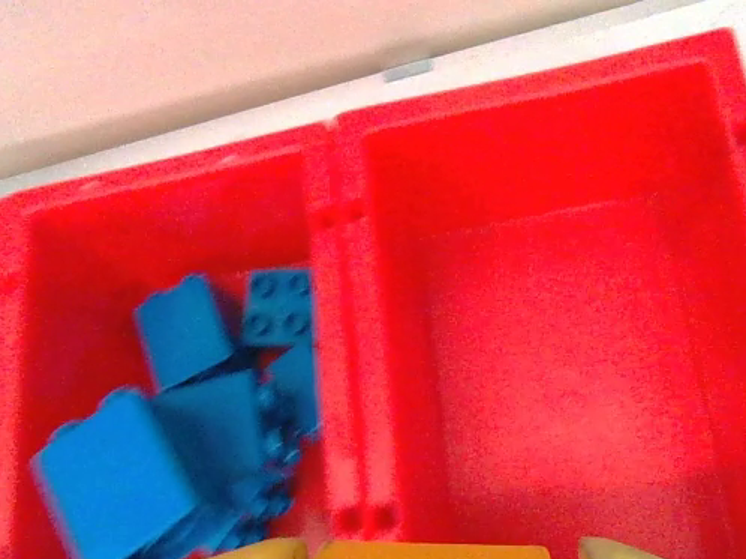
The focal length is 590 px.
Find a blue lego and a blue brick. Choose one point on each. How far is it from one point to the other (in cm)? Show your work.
Blue lego: at (186, 343), depth ≈ 22.6 cm
Blue brick: at (110, 472), depth ≈ 15.0 cm
Difference in the image plane ≈ 3.7 cm
Depth difference = 22.6 - 15.0 = 7.6 cm
Straight-line distance = √(difference in the image plane² + depth difference²) = √(3.7² + 7.6²) = 8.5 cm
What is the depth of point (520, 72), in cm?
26.6
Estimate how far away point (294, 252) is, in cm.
24.6
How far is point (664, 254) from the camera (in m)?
0.228
